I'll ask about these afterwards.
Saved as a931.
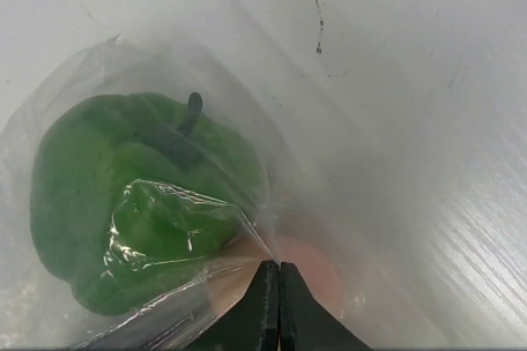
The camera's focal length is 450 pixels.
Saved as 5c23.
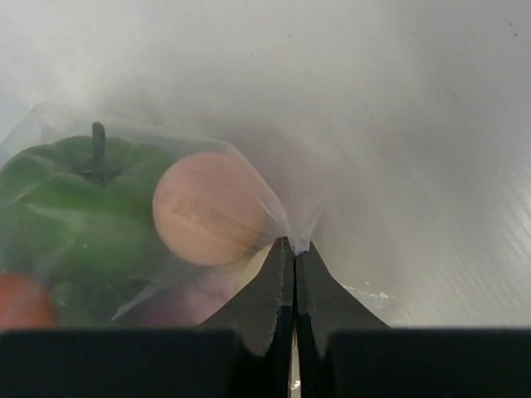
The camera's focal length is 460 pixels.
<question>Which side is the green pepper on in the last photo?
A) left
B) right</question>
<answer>A) left</answer>
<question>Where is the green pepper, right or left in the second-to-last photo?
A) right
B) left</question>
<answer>B) left</answer>
